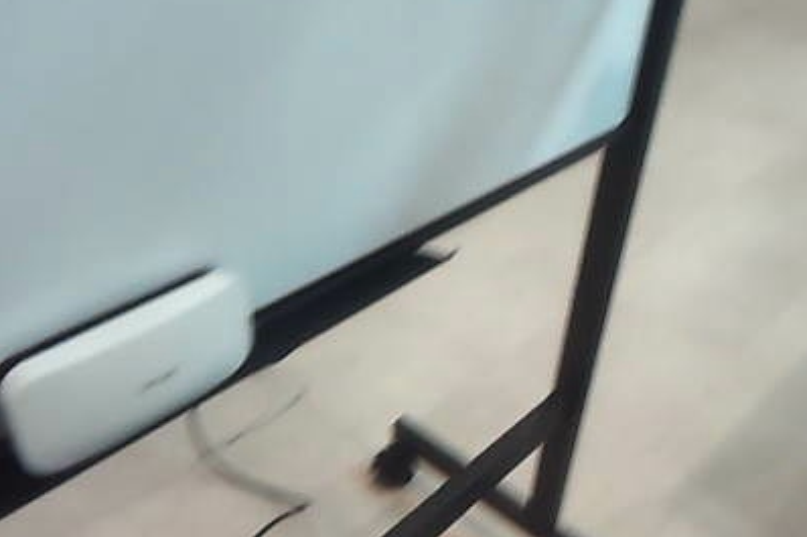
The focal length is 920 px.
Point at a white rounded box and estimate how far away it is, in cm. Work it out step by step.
Position in the image: (124, 365)
Edge pixels: (103, 321), (155, 426)
Size in the image = sqrt((155 - 103)**2 + (426 - 321)**2) = 117 px
Actual size ~ 6.2 cm
Depth = focal length * actual size / size in the image = 920 * 6.2 / 117 = 48.8 cm
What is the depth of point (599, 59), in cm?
75.2
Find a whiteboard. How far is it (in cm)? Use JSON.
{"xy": [232, 31], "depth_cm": 44.7}
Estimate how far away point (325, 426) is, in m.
1.44
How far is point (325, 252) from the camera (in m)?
0.58
